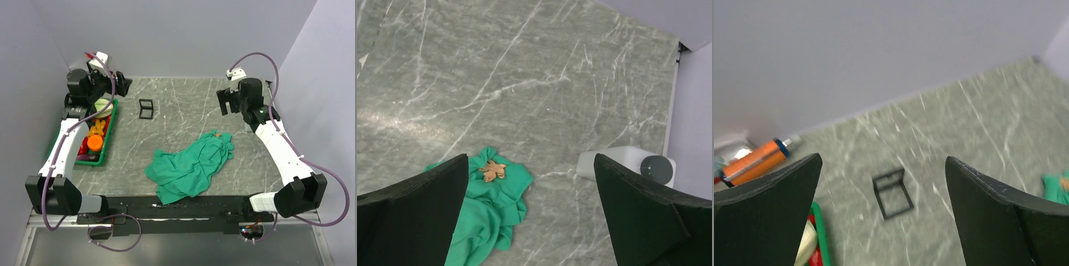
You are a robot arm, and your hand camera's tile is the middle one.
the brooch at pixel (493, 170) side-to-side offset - Left: 7 cm.
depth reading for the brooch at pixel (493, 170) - 37 cm.
